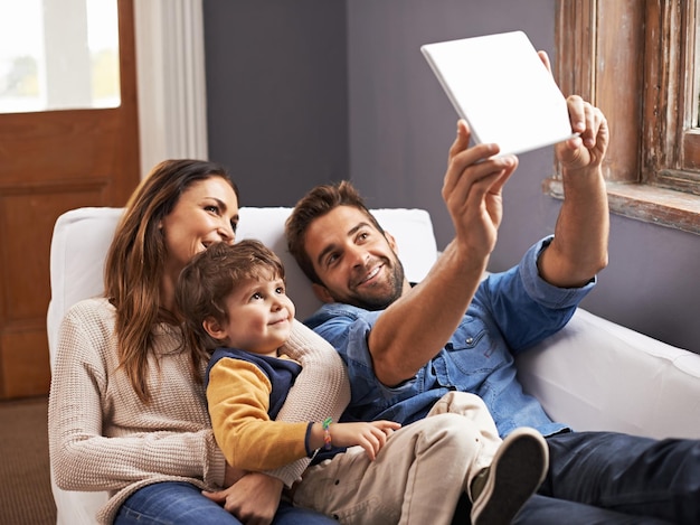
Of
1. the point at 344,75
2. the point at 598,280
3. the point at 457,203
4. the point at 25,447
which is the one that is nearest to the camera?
the point at 457,203

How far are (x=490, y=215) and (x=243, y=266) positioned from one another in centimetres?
43

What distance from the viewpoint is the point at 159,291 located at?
1.85m

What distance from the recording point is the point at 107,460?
1.58m

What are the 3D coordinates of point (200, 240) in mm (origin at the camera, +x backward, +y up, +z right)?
(-1863, 43, -284)

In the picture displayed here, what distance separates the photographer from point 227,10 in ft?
11.6

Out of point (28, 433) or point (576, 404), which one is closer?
point (576, 404)

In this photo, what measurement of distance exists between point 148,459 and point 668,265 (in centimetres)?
111

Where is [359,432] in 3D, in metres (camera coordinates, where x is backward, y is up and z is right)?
(-1.50, -0.26, 0.01)

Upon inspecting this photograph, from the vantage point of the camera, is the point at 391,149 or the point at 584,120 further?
the point at 391,149

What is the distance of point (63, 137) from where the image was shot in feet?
11.5

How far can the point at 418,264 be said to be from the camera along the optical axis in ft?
7.36

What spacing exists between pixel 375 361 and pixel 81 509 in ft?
2.19

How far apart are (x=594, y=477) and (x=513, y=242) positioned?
1234 millimetres

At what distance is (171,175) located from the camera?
1940mm

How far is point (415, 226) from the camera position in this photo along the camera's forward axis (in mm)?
2303

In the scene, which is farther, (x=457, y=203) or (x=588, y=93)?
(x=588, y=93)

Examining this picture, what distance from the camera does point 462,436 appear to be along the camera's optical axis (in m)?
1.45

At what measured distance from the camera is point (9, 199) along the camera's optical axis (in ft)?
11.5

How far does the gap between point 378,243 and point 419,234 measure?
34 cm

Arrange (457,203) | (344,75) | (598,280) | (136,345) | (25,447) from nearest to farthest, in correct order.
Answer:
1. (457,203)
2. (136,345)
3. (598,280)
4. (25,447)
5. (344,75)

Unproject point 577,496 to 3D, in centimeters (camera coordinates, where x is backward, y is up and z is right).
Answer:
(-144, -34, 34)

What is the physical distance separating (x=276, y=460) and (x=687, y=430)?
2.17ft
